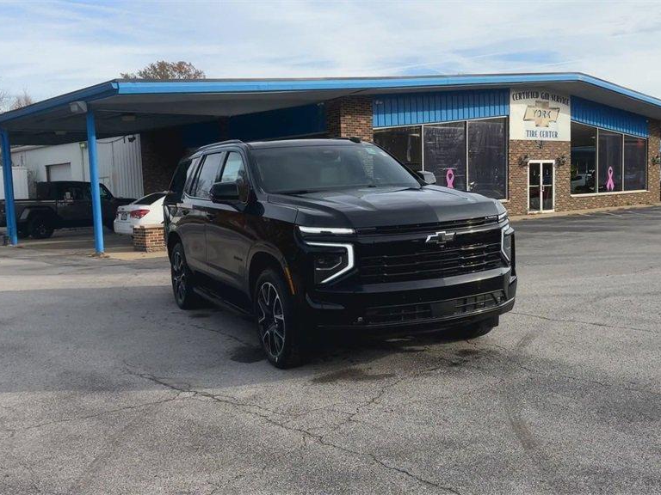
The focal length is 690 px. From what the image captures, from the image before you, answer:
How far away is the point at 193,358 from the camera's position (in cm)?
638

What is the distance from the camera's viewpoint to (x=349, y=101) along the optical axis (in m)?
19.4

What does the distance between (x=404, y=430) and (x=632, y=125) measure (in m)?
30.9

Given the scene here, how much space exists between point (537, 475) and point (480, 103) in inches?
839

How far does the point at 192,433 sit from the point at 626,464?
2600 millimetres

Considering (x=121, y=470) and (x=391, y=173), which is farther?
(x=391, y=173)

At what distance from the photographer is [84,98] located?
50.3 feet

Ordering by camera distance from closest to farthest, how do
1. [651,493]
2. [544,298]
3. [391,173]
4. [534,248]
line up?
1. [651,493]
2. [391,173]
3. [544,298]
4. [534,248]

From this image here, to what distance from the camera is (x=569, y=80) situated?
78.8 ft

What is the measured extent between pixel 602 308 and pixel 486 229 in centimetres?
303

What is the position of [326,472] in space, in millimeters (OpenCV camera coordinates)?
(-22, 1243, 3822)

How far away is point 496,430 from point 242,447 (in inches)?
62.2

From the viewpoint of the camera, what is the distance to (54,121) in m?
20.4

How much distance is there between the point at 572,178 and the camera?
2933cm

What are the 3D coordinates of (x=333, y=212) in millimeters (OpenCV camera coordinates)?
(23, -269, 5349)

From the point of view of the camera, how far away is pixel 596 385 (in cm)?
514

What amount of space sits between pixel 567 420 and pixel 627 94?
25429 millimetres

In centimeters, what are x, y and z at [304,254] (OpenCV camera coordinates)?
(-20, 6, 533)

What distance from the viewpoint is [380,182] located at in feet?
21.9

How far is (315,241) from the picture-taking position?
17.4 feet

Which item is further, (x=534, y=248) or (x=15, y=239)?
(x=15, y=239)

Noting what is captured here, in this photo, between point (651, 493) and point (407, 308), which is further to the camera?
point (407, 308)

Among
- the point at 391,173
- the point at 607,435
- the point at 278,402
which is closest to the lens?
the point at 607,435
